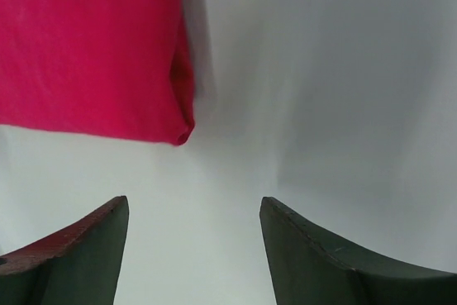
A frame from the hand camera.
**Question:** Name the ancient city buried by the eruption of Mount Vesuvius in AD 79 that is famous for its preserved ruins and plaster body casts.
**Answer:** Pompeii

**Question:** If we only count the gripper's forward direction, how far is the t-shirt at (69, 50) from the fingertips? Use mm. Use a full sentence.
**Answer:** Looking down the gripper's axis, the fingertips are behind the t-shirt at (69, 50) by 70 millimetres.

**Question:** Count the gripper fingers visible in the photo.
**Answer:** There are two gripper fingers visible.

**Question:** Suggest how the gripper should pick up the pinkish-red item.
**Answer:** Pinch its edge gently

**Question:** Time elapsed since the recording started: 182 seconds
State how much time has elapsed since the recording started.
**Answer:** 182 seconds

**Question:** The t-shirt at (69, 50) on the left side of the tool?
**Answer:** yes

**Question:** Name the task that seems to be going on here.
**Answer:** Folding or handling cloth

